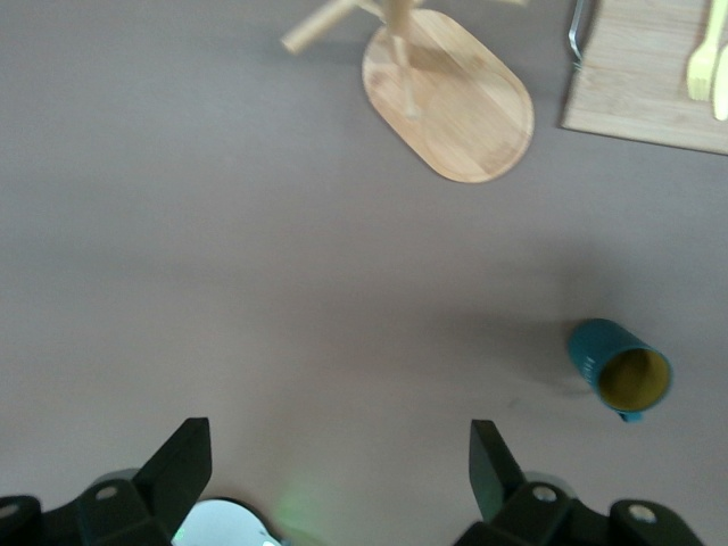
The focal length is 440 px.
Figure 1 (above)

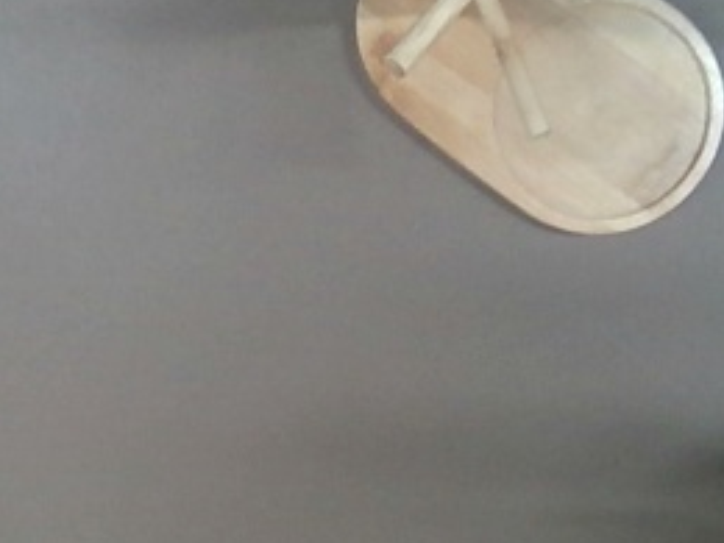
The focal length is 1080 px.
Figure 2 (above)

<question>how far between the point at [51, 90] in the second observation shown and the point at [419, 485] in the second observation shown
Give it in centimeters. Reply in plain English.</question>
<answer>Around 31.3 cm, point to point.</answer>
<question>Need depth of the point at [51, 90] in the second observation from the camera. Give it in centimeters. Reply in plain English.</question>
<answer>Looks like 59.7 cm.</answer>
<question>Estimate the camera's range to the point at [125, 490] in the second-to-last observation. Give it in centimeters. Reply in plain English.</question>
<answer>10.9 cm, roughly.</answer>
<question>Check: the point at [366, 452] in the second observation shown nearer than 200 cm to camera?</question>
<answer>yes</answer>
